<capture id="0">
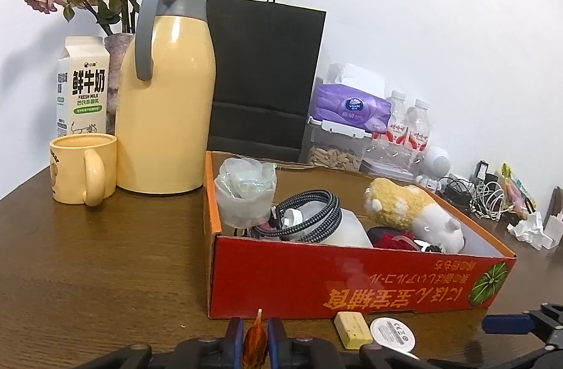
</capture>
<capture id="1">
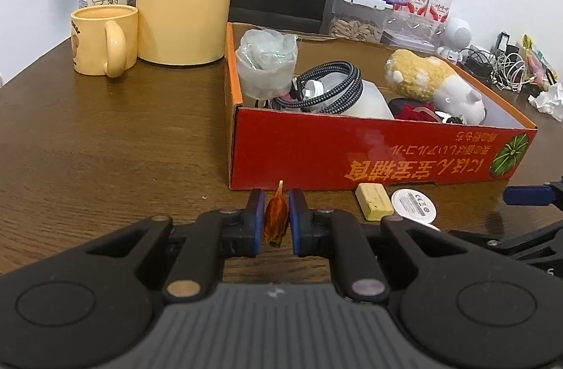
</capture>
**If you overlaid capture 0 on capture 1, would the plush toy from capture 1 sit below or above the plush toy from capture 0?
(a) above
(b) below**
a

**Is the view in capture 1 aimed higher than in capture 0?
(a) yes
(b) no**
b

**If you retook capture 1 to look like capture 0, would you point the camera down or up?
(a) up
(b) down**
a

